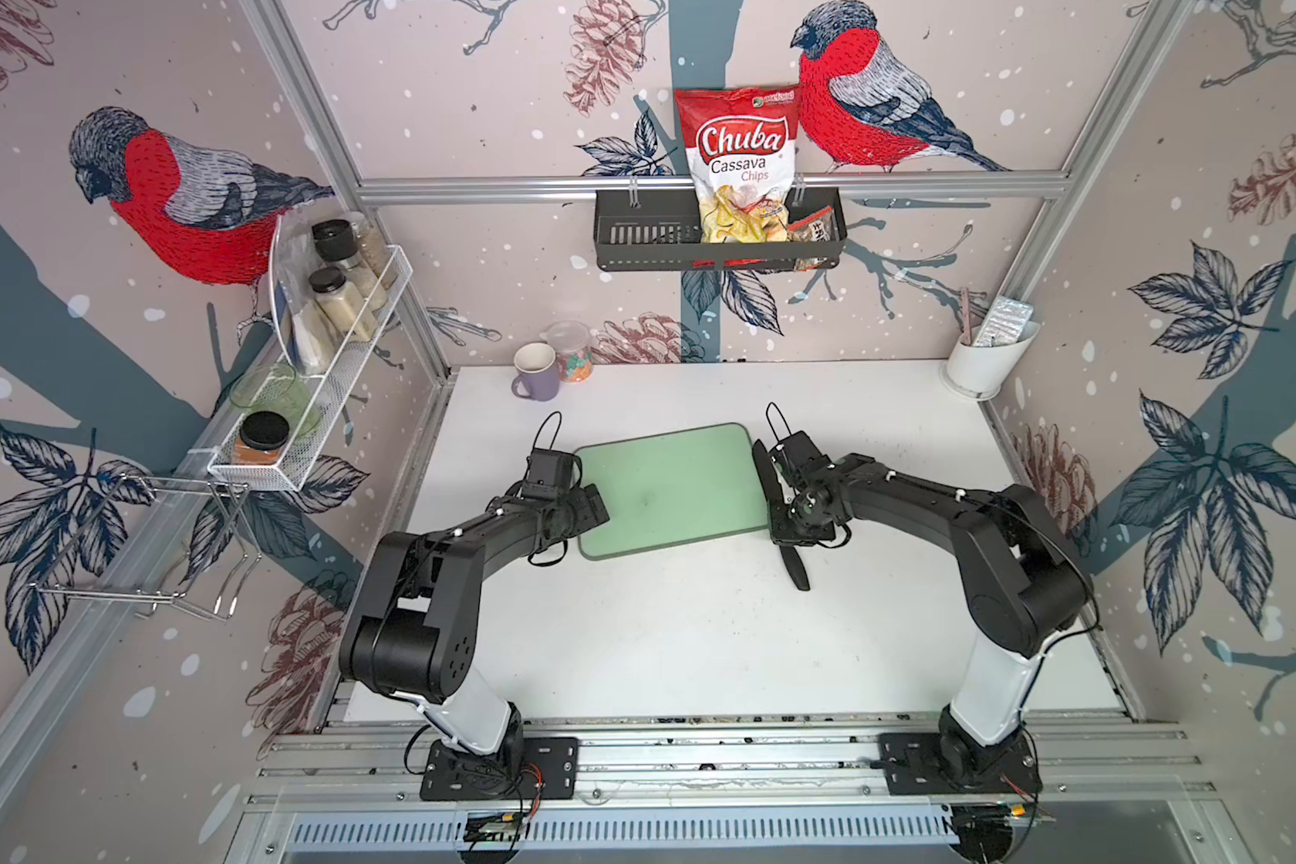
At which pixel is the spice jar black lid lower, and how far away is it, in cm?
(335, 295), 76.5 cm
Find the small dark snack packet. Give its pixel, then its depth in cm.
(820, 227), 87.0 cm
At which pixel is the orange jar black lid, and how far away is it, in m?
(261, 436), 0.605 m
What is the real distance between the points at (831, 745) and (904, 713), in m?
0.120
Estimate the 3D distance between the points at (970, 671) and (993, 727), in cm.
7.3
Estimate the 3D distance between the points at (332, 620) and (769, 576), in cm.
70.7
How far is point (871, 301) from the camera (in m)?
1.187
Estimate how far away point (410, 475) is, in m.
1.107
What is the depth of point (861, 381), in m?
1.191
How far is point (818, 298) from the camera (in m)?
1.176
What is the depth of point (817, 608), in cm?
88.6
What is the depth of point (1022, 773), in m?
0.732
